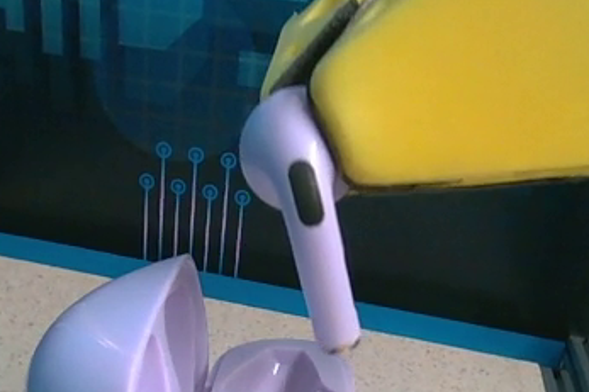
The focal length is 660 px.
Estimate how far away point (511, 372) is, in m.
0.624
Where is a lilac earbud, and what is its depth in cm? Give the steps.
Location: (304, 218)
Edge pixels: (263, 104), (356, 339)
Apparent size = sqrt((356 - 263)^2 + (339 - 104)^2) = 253 px
True size ≈ 3.2 cm
Depth = focal length * true size / apparent size = 660 * 3.2 / 253 = 8.3 cm
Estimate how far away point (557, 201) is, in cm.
64.3
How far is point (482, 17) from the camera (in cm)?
7.0
